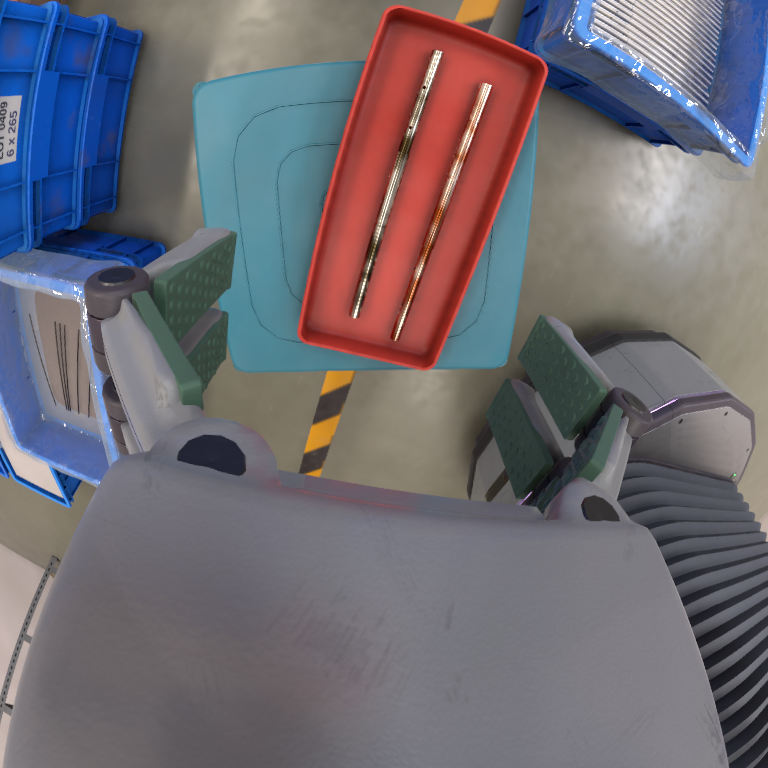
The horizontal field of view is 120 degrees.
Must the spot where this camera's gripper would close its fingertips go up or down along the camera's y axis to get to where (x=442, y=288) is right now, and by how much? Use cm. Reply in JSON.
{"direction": "up", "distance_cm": 5.6}

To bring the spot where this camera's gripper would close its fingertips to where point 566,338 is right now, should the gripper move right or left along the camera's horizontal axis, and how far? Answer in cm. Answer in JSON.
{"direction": "right", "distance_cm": 6.3}

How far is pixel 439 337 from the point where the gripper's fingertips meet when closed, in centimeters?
16.2

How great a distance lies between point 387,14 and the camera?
14.0 centimetres

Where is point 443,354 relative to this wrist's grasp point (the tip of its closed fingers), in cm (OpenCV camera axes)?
(5.3, -0.8, 18.1)

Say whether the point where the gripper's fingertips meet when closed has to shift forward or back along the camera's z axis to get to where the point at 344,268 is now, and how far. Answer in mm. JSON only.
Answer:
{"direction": "forward", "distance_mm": 133}

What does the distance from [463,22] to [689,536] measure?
0.708 metres

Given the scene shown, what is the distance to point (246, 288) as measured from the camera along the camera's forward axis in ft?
0.883

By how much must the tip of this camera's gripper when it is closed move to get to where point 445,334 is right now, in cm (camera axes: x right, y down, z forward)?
(4.8, -2.0, 14.3)

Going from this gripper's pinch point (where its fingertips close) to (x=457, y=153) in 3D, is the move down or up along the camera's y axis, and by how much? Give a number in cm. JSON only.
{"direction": "up", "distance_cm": 13.5}

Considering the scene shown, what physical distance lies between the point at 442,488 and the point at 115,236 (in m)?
0.831

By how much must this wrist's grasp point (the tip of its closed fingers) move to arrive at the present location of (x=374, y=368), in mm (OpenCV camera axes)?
(-6, 4, 188)

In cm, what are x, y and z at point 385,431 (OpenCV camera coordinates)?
(0.3, 9.2, 70.9)

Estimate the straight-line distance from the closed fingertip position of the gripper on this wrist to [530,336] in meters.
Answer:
0.056

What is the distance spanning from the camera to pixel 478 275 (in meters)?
0.269

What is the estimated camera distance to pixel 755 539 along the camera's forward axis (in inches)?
13.60

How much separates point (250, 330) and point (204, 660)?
0.295 metres

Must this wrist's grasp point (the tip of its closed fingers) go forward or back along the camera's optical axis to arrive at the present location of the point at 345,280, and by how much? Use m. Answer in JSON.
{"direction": "forward", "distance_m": 0.138}

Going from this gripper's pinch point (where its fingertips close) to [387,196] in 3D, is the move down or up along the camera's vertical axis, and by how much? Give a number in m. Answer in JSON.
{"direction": "up", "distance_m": 0.107}

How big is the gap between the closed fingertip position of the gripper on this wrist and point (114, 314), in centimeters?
8.6
